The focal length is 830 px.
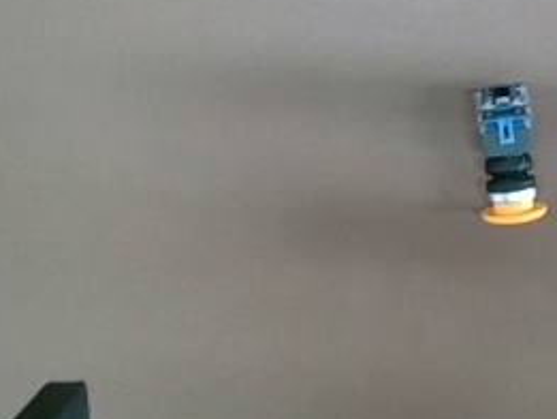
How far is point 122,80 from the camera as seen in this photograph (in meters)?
0.524

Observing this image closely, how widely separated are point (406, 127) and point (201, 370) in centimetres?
21.3

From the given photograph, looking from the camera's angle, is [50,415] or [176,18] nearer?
[50,415]

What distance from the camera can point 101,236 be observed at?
558mm

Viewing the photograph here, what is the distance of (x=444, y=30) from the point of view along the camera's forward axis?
479 millimetres

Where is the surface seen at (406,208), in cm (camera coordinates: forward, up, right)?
(51.6, 0.1, 8.1)

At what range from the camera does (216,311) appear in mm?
559

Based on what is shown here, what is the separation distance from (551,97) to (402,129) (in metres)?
0.093

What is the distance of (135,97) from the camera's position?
526mm

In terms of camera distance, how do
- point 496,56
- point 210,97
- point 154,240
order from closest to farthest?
point 496,56 → point 210,97 → point 154,240

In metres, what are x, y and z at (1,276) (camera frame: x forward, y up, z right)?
(0.579, -0.042, -0.180)

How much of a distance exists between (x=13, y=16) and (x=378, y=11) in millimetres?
226

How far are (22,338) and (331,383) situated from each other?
0.208 metres

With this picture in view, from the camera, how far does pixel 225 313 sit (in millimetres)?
558

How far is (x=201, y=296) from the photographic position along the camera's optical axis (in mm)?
558

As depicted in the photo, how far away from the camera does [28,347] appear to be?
23.27 inches

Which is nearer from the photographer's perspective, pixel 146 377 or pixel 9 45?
pixel 9 45
